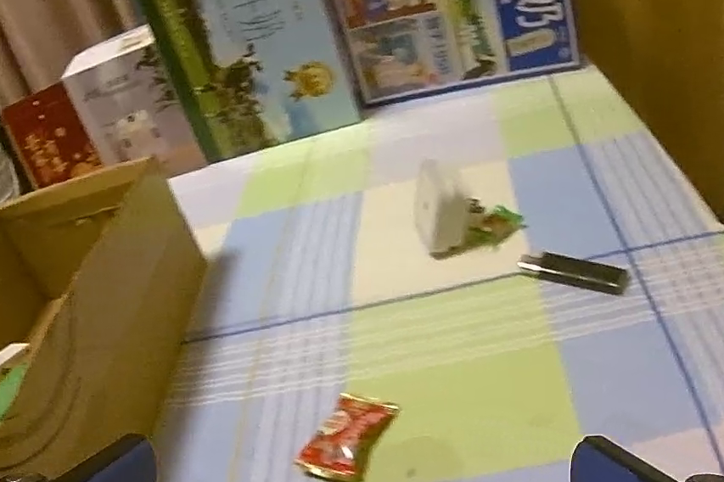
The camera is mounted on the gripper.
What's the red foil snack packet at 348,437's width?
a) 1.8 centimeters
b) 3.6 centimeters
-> b
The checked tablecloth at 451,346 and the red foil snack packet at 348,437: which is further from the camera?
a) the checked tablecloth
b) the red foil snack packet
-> a
